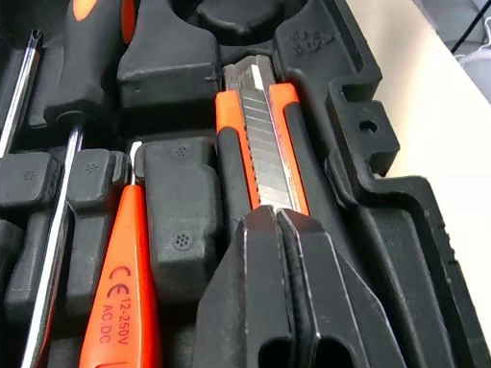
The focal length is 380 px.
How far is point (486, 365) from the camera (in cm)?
8.1
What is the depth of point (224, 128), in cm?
11.9
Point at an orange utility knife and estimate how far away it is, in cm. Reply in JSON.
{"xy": [259, 134], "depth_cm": 11.8}
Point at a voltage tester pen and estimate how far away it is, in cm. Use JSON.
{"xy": [115, 318], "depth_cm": 9.2}
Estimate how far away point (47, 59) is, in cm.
15.8
